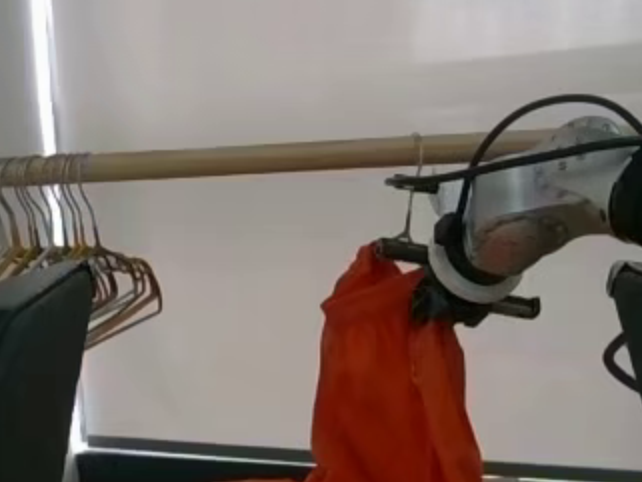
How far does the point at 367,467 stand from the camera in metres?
0.600

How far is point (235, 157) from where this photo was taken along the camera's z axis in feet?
2.412

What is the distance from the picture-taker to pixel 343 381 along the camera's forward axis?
602mm

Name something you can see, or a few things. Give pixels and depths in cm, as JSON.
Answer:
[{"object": "wooden rail", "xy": [241, 157], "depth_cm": 73.3}]

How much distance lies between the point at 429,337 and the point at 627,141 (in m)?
0.205

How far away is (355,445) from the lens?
0.600 metres

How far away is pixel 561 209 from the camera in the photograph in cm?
45.5

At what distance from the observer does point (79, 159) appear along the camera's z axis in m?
0.765

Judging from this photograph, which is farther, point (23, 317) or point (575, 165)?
point (575, 165)

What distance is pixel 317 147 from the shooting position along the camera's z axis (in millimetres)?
706

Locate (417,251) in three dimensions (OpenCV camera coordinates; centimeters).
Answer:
(6.6, 0.7, 56.1)

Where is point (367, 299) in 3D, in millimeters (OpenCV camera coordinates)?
(33, 43, 584)

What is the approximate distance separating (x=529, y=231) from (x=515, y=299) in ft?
0.293

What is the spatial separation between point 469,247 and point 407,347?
108 mm

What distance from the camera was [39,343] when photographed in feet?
0.270

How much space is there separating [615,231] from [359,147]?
0.944 feet
